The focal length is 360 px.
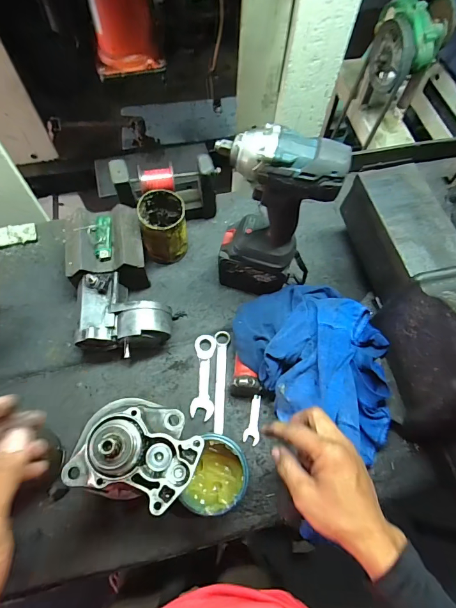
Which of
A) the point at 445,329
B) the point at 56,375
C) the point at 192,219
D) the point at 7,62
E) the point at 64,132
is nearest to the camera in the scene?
the point at 445,329

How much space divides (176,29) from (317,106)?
195.6 centimetres

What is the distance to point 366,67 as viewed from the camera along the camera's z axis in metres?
0.854

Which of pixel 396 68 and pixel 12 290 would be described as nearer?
pixel 12 290

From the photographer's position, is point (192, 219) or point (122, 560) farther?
point (192, 219)

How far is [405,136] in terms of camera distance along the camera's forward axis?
0.920m

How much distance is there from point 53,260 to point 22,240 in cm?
6.4

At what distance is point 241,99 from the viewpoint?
1030 mm

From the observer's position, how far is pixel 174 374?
0.572m

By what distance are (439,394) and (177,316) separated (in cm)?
39.6

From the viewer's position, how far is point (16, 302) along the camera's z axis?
608 millimetres

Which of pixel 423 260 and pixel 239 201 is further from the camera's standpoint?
pixel 239 201

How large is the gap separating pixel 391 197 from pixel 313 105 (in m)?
0.313

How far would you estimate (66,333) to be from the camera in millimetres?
594

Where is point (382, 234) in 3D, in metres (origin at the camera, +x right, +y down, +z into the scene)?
(0.230, -0.104, 0.534)

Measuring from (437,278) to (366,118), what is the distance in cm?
69.6

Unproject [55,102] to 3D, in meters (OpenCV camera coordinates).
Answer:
(-0.957, -1.120, 1.986)

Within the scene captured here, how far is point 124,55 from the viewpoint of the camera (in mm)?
656

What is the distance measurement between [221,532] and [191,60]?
103.11 inches

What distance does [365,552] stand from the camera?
0.320m

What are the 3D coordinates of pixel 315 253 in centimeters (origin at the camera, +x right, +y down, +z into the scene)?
(17.0, -9.7, 69.0)

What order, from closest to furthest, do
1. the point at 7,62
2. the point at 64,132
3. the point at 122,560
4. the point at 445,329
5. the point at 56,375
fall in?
the point at 445,329 < the point at 122,560 < the point at 56,375 < the point at 7,62 < the point at 64,132

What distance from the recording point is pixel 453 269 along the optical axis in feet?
1.461
